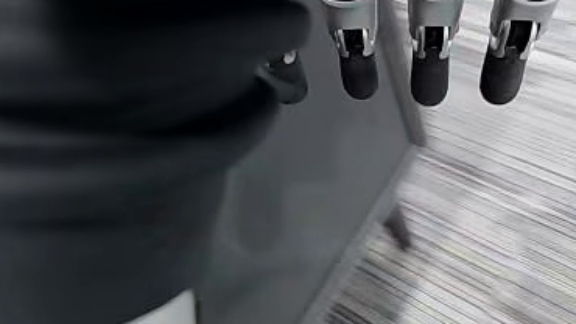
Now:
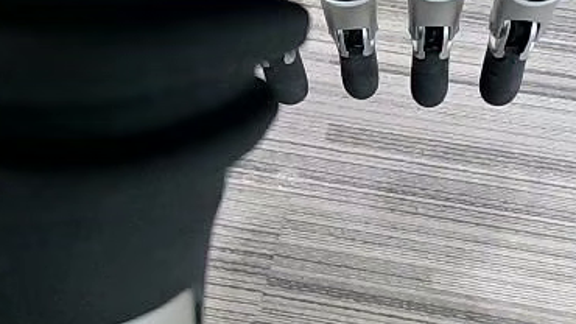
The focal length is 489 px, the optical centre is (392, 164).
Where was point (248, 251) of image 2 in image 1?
[478, 267]
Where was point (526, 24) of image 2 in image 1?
on the gripper
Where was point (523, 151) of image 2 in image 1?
out of view
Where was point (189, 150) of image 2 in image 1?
on the gripper
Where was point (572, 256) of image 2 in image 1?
out of view
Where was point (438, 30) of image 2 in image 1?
on the gripper
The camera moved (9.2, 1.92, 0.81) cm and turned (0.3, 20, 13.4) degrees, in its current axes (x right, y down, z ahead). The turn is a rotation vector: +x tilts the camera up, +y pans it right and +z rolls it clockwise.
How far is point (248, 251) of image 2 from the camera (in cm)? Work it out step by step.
Same point in image 1: (478, 267)
Lens distortion: small
Corrected for the turn = (478, 267) rotated by (-0.3, -20, -13.4) degrees = (329, 266)
Disparity in x = 329 - 248 = 81 px
Pixels from centre = 329 - 392 = -63 px
Depth = (focal length × move right - pixels from centre × move ahead) / disparity = (489 × 9.2 - (-63) × 0.81) / 81 = (4498.8 - (-51.03)) / 81 = 4549.83 / 81 = 56.2 cm
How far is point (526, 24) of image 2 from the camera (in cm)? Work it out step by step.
Same point in image 1: it moves with the camera, so can't triangulate
Estimated depth ≈ 14.1 cm
